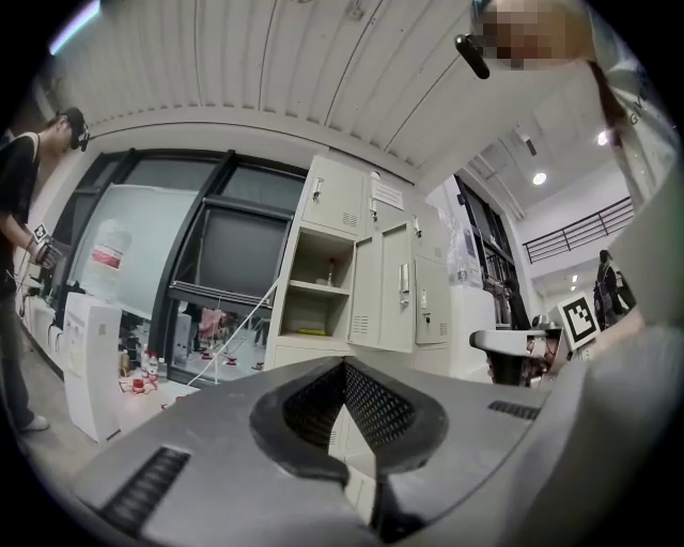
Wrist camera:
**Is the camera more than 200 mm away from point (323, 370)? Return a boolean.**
false

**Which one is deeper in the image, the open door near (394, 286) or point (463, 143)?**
Point (463, 143) is further away.

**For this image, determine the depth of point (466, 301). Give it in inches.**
Approximately 32.2 in.

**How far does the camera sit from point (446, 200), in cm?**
Estimated at 204.9 cm.

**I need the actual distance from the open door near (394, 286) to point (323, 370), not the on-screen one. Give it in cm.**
About 44.8 cm.

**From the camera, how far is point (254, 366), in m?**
The depth is 1.394 m.

